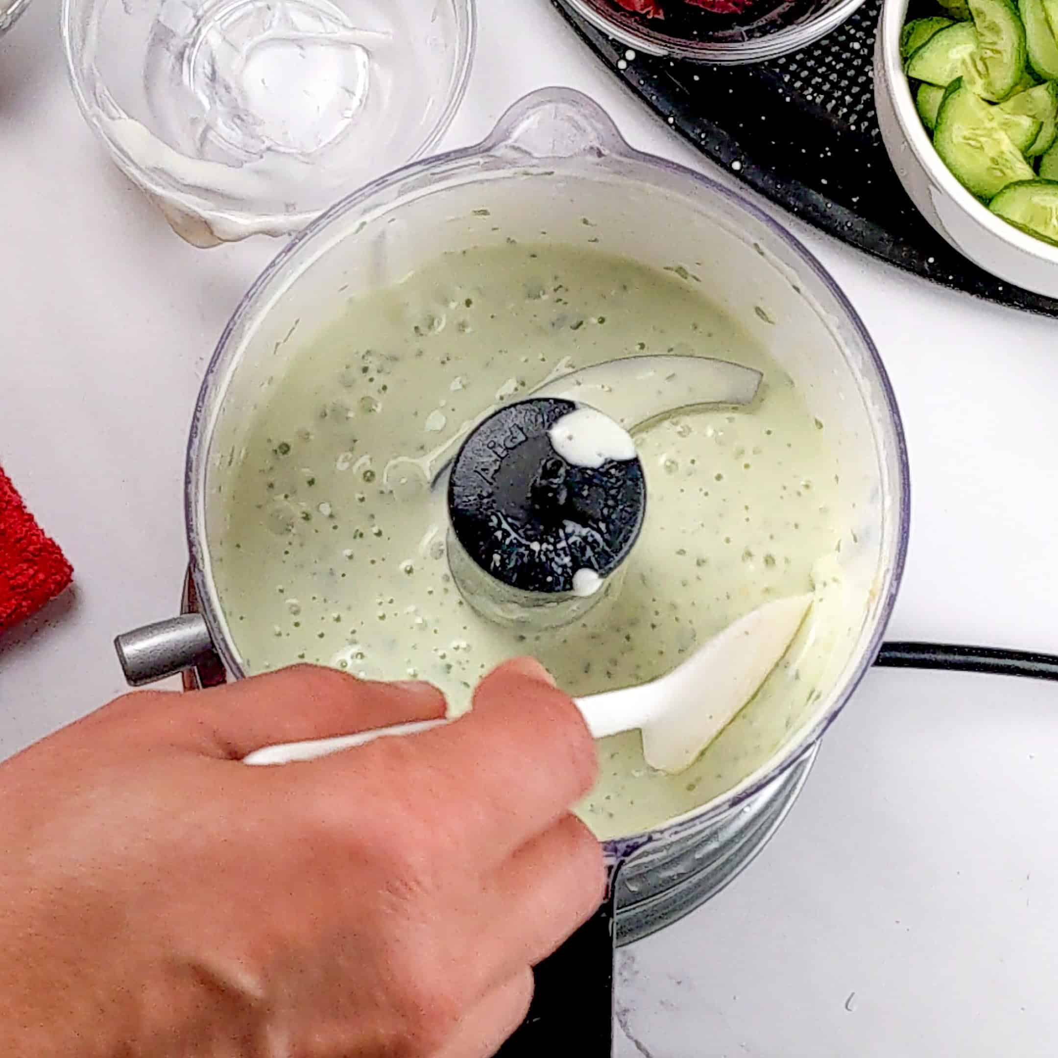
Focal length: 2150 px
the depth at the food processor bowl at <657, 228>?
Approx. 0.442 m.
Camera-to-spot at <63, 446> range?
Approx. 0.482 m.
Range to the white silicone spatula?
Approx. 0.418 m.
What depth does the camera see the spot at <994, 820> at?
Approx. 0.480 m.
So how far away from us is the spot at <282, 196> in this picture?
Approx. 0.486 m.
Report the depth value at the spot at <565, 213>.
Approx. 0.443 m.
